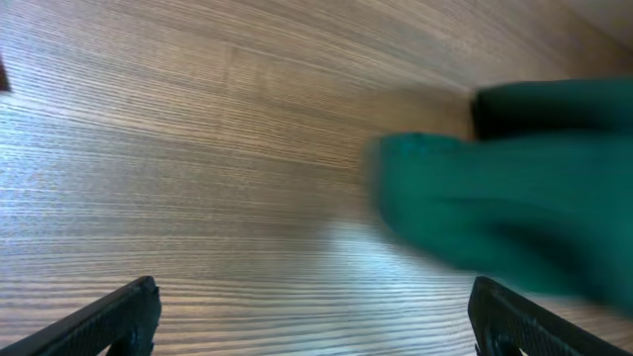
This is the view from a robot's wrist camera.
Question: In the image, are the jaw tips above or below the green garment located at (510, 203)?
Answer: below

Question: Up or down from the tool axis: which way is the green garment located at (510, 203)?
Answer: down

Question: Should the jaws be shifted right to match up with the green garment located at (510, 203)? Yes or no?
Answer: yes

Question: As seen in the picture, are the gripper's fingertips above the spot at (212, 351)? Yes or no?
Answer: yes

